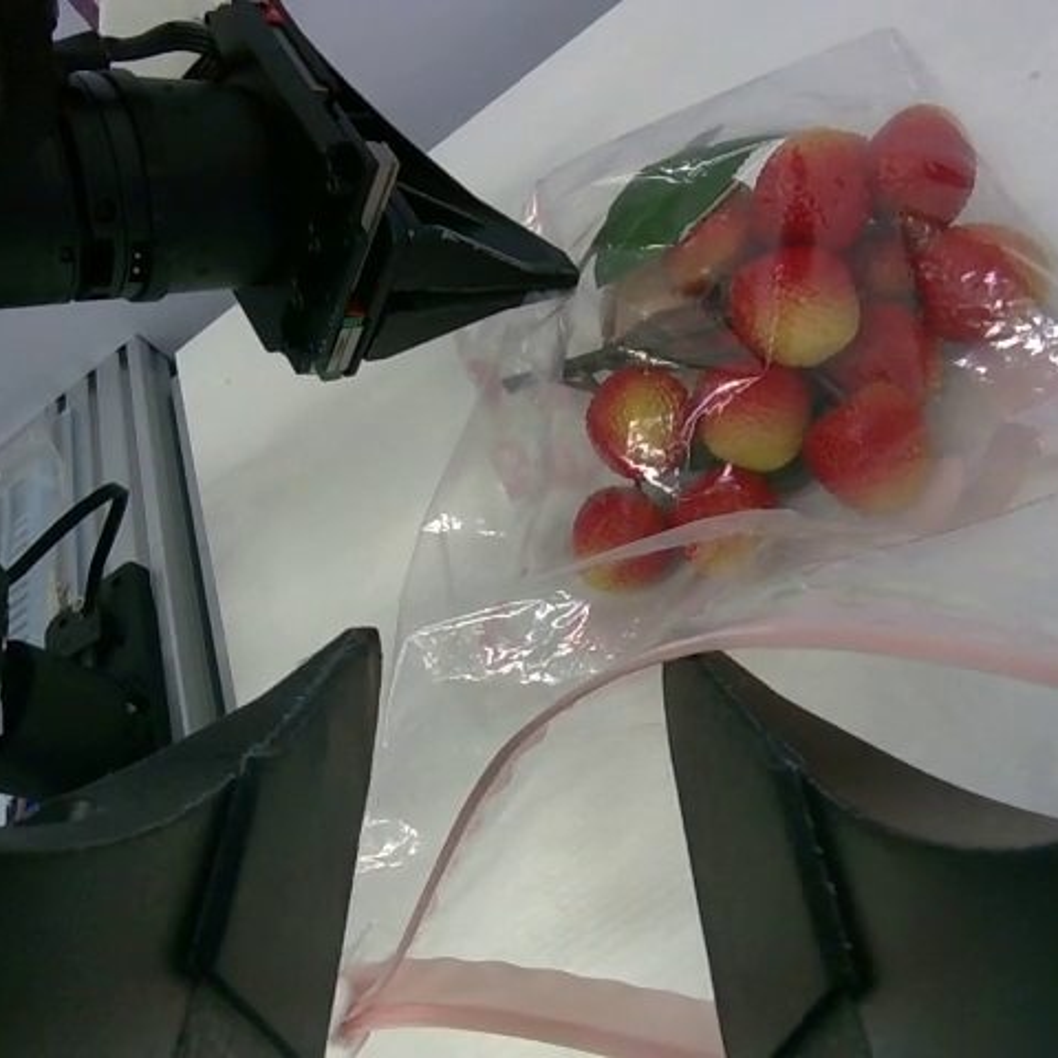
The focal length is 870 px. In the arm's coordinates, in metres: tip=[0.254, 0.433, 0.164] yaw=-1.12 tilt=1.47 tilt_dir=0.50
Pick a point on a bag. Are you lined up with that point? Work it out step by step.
Bag: at (825, 430)
Spot straight below the gripper: (746, 844)
Gap right in the image ≈ 0.053 m
Gap up in the image ≈ 0.109 m
Image right, in the arm's axes = (cos(yaw), sin(yaw)) = (cos(-1.12), sin(-1.12)) = (0.436, -0.900)
Image up, in the arm's axes = (-sin(yaw), cos(yaw)) = (0.900, 0.436)
Move = gap right * image right + gap up * image up = 0.053 * (0.436, -0.900) + 0.109 * (0.900, 0.436) = (0.121, 0.000) m
Target = tip + move = (0.254, 0.433) + (0.121, 0.000) = (0.375, 0.433) m
Distance to move = sqrt(0.121^2 + 0.000^2) = 0.121 m
Lined up (within 0.02 m)? 0.121 >= 0.02, so no
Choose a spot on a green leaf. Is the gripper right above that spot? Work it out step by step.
Green leaf: at (675, 192)
Spot straight below the gripper: (746, 844)
Gap right in the image ≈ 0.027 m (as if seen from straight overhead; perspective puts the point's pixel left of the landing spot)
Gap up in the image ≈ 0.194 m
Image right, in the arm's axes = (cos(yaw), sin(yaw)) = (cos(-1.12), sin(-1.12)) = (0.436, -0.900)
Image up, in the arm's axes = (-sin(yaw), cos(yaw)) = (0.900, 0.436)
Move = gap right * image right + gap up * image up = 0.027 * (0.436, -0.900) + 0.194 * (0.900, 0.436) = (0.186, 0.060) m
Target = tip + move = (0.254, 0.433) + (0.186, 0.060) = (0.440, 0.493) m
Distance to move = sqrt(0.186^2 + 0.060^2) = 0.195 m
Lined up (within 0.02 m)? 0.195 >= 0.02, so no
